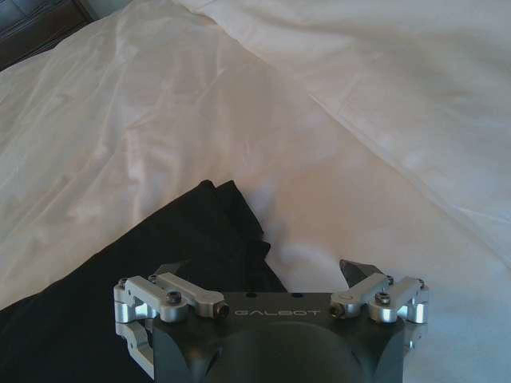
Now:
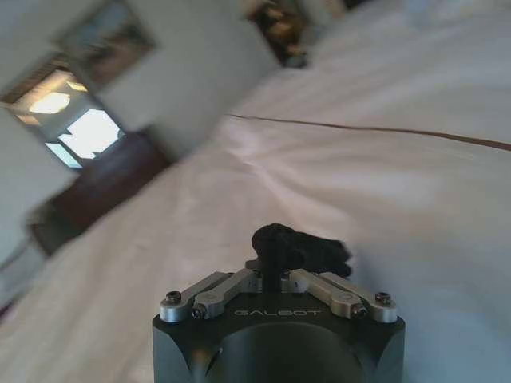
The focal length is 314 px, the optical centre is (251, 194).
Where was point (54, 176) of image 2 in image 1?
out of view
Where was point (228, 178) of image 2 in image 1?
[180, 27]
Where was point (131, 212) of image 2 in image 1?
[47, 63]
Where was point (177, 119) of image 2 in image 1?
out of view
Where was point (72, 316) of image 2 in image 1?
out of view
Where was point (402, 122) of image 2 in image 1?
out of view
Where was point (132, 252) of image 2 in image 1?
[56, 102]
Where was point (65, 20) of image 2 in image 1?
out of view
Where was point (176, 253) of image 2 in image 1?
[116, 100]
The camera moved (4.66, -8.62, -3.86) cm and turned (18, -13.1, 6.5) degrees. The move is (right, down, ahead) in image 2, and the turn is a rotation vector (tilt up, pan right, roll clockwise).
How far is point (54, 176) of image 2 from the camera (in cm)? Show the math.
Match in image 1: out of view, so can't triangulate
Estimated depth ≈ 331.2 cm
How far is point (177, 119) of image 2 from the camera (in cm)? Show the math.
Match in image 1: out of view, so can't triangulate
Estimated depth ≈ 342.3 cm
